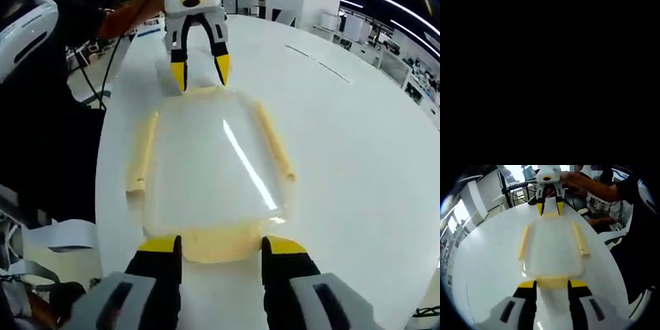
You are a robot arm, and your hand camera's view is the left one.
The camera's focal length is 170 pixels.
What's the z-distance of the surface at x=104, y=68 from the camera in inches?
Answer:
99.4 inches
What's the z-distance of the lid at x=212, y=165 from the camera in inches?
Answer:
7.1 inches
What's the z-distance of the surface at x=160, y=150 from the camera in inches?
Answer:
7.7 inches
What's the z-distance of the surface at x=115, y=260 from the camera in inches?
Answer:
4.7 inches
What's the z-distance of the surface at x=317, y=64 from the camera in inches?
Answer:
15.0 inches
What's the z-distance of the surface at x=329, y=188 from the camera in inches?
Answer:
6.2 inches
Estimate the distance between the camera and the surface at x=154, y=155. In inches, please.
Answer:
7.6 inches
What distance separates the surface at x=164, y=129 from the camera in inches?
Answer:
8.6 inches
